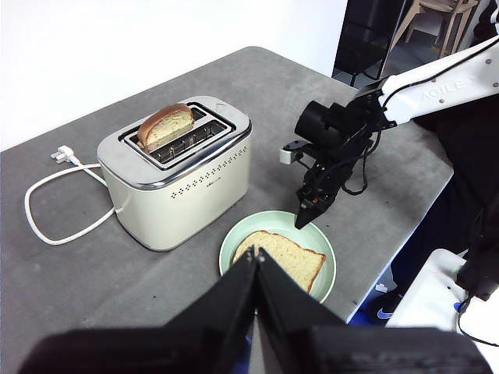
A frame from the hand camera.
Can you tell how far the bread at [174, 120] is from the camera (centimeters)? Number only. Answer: 56.2
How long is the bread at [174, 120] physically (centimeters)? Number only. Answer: 9.5
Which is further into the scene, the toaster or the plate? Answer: plate
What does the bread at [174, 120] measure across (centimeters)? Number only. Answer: 4.6
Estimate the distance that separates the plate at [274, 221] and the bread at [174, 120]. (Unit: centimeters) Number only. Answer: 26.7
